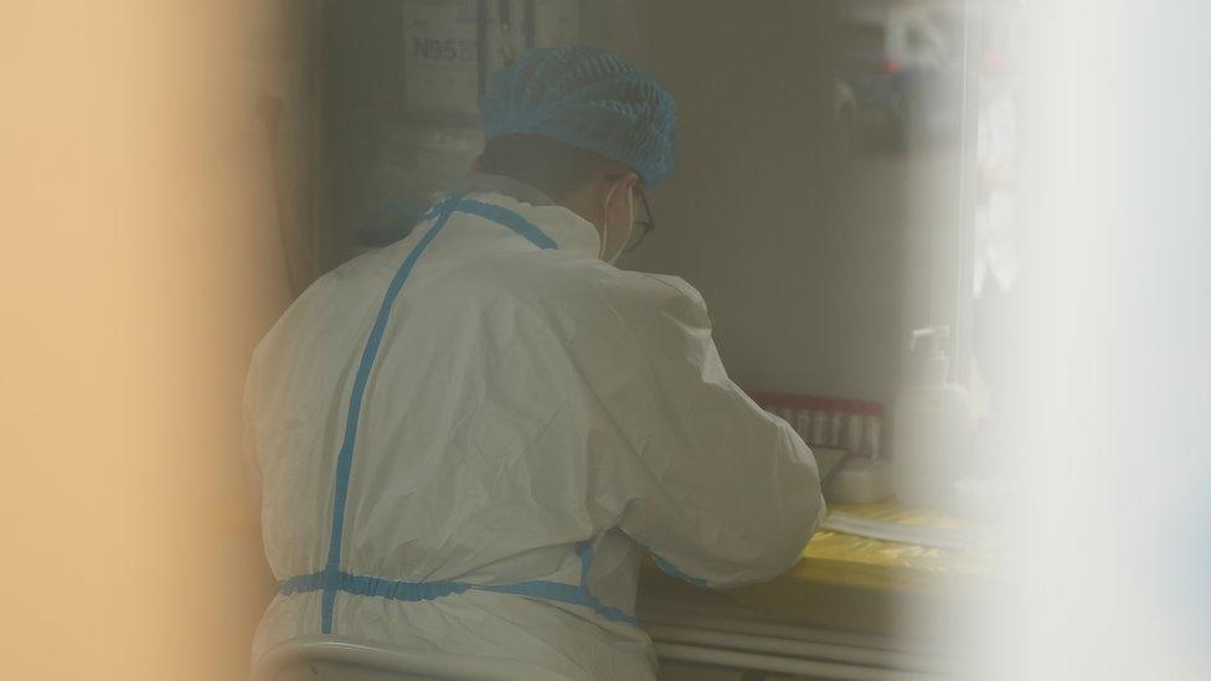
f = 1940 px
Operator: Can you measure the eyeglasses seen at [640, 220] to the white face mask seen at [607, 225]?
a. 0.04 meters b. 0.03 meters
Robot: a
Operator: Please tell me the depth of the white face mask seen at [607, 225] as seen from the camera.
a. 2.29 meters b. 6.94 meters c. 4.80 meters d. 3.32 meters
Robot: a
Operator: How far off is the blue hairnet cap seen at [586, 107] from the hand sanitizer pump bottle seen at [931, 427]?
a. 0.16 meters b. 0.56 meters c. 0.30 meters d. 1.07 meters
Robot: b
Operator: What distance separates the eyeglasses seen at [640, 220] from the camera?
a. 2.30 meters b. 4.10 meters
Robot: a
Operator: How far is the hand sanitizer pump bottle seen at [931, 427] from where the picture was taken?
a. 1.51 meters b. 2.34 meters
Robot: b
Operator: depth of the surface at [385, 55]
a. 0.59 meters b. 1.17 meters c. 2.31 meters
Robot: c
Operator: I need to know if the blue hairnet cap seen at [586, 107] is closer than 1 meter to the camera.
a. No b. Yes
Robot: a
